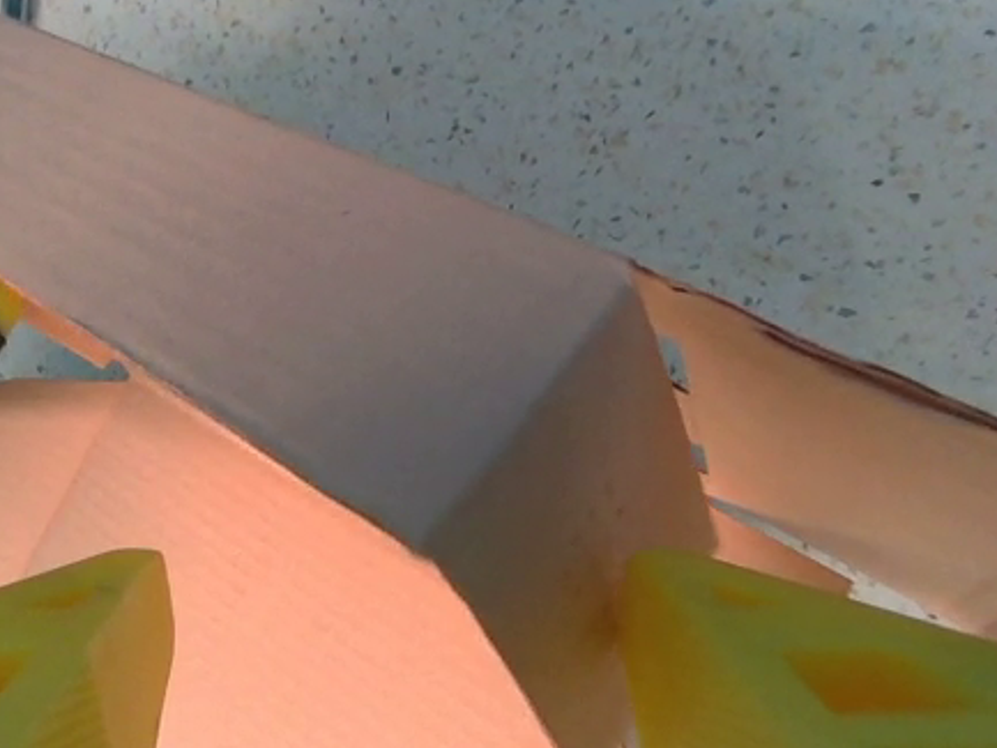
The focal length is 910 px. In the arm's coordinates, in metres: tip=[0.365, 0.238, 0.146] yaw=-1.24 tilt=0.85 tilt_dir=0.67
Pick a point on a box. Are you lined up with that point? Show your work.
Box: pixel (217, 275)
Where the gripper would land if it went straight down: (598, 576)
Gap right in the image ≈ -0.016 m
Gap up in the image ≈ 0.033 m
Image right, in the arm's axes = (cos(yaw), sin(yaw)) = (cos(-1.24), sin(-1.24)) = (0.325, -0.946)
Image up, in the arm's axes = (-sin(yaw), cos(yaw)) = (0.946, 0.325)
Move = gap right × image right + gap up × image up = -0.016 × (0.325, -0.946) + 0.033 × (0.946, 0.325) = (0.026, 0.026) m
New position = tip + move = (0.365, 0.238) + (0.026, 0.026) = (0.391, 0.264) m
Distance to move = √(0.026² + 0.026²) = 0.037 m
Lined up (within 0.02 m)? 0.037 ≥ 0.02, so no
